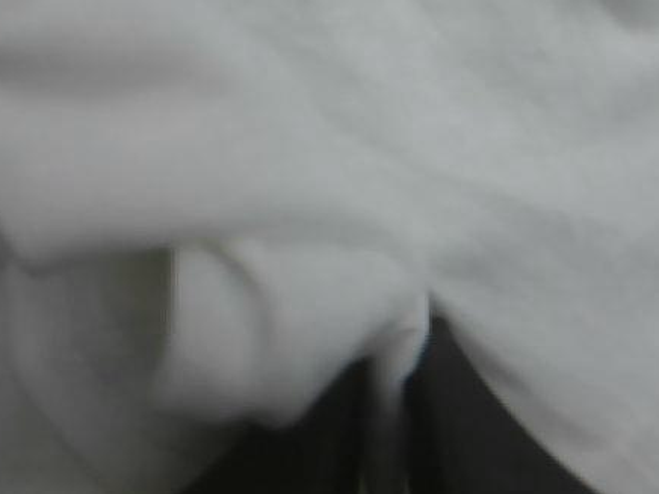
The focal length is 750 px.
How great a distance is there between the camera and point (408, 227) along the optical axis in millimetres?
110

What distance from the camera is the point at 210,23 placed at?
0.102 meters

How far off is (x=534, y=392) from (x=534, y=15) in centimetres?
5.9

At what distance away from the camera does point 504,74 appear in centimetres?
10.8

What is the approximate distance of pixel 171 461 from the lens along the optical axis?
0.129m

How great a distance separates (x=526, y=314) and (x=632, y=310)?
18 mm

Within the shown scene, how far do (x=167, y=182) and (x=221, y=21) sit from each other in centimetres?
2.3

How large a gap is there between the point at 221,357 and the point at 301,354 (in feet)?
0.043

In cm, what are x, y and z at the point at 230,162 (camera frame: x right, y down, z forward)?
(-1.4, -1.2, 10.4)

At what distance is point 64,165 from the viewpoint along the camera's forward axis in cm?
10.3

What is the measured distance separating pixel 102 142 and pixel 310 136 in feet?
0.092

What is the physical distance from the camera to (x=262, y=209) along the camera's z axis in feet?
0.347

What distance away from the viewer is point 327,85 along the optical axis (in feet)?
0.348

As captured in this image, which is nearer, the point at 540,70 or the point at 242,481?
the point at 242,481

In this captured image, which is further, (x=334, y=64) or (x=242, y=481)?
(x=334, y=64)

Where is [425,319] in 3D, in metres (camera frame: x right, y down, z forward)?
(0.014, 0.011, 0.112)

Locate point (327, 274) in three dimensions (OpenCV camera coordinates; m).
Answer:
(0.000, 0.004, 0.108)

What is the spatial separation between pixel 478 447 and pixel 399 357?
2.7 cm

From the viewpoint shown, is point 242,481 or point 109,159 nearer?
point 242,481

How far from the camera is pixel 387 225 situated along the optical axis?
0.110 meters

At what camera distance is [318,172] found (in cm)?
10.7
